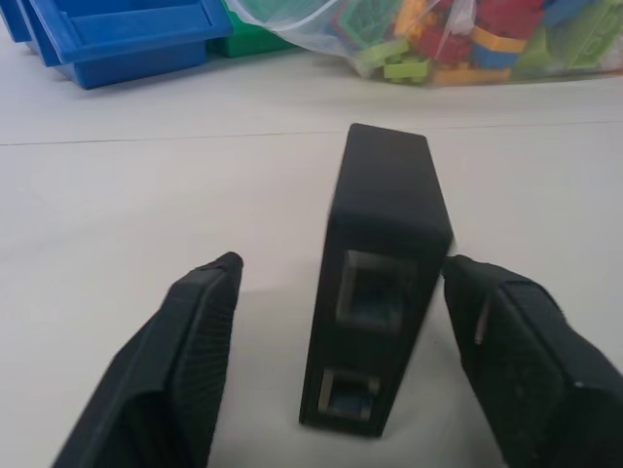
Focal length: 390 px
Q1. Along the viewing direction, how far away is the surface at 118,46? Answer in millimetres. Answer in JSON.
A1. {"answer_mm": 256}

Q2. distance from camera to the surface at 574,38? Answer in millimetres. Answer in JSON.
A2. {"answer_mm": 272}

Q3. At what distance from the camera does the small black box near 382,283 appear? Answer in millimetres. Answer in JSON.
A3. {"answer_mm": 71}

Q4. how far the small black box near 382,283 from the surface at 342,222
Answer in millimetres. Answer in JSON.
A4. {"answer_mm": 14}

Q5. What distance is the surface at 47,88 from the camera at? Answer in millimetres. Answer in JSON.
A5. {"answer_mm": 269}

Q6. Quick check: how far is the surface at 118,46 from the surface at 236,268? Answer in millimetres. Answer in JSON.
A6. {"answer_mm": 243}

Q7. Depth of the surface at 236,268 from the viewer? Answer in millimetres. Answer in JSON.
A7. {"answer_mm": 89}

